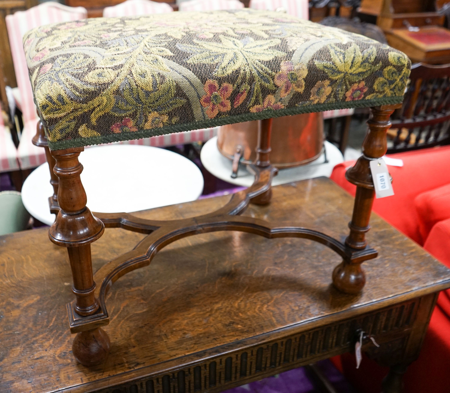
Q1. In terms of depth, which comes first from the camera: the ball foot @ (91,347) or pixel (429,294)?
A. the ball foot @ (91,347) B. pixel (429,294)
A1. A

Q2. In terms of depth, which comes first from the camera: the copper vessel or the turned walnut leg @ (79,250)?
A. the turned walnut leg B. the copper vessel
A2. A

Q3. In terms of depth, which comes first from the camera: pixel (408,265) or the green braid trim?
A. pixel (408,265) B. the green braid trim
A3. B

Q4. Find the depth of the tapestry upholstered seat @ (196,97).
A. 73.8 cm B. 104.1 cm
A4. B

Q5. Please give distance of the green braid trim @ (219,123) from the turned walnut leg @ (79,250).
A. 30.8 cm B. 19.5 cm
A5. A

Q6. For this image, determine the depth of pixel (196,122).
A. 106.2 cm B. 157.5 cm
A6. A

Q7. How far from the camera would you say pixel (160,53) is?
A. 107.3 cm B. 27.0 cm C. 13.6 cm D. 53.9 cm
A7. A

